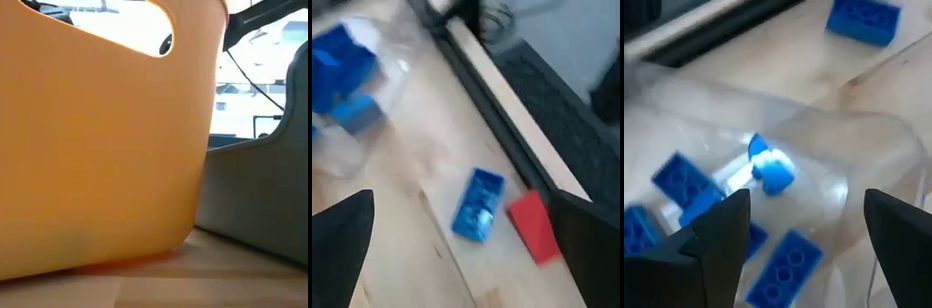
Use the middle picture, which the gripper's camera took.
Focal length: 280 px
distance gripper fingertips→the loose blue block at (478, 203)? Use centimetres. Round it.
From the end effector fingertips to the loose blue block at (478, 203) it is 15 centimetres.
